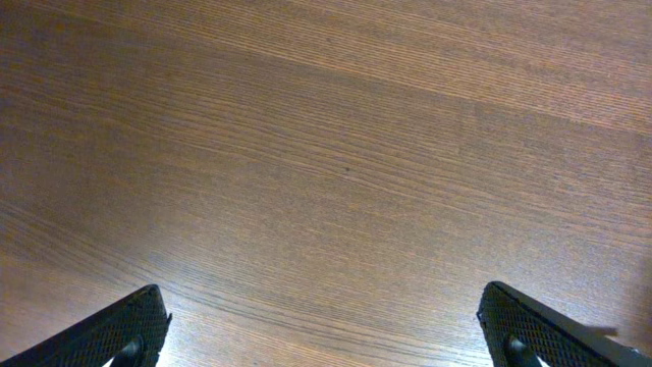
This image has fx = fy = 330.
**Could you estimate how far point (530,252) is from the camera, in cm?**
Approximately 31.3 cm.

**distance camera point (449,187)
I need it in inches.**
12.6 in from the camera.

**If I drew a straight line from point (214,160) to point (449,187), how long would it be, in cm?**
23.9 cm

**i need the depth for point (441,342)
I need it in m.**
Roughly 0.326 m from the viewpoint.

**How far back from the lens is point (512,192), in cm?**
It's 31.3 cm away.

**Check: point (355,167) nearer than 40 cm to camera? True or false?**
true

